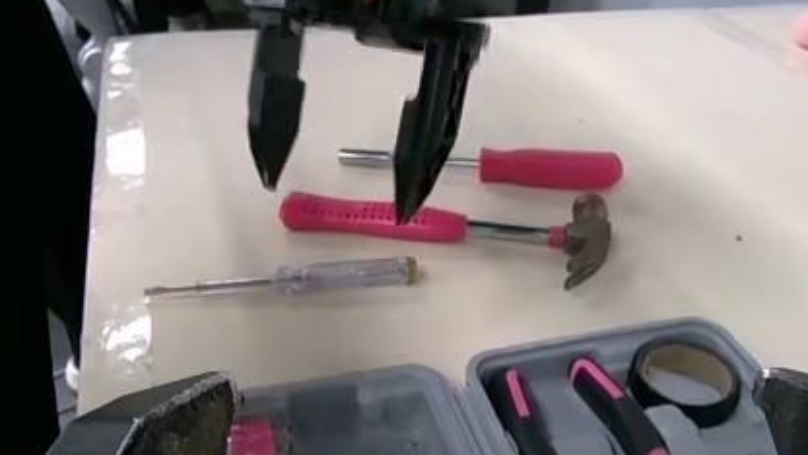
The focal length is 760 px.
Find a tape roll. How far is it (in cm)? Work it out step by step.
Location: (667, 358)
Opposite edges: (633, 361), (737, 398)
Apparent span = √((737 - 633)² + (398 - 361)²) = 110 px
Actual span ≈ 4.2 cm
Depth = focal length · actual span / apparent span = 760 · 4.2 / 110 = 29.0 cm
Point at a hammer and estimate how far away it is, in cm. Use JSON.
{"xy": [585, 238], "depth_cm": 38.6}
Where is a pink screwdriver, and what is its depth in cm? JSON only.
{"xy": [572, 170], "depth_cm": 44.6}
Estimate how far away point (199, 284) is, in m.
0.365
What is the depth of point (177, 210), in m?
0.426
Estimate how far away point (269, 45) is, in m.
0.324
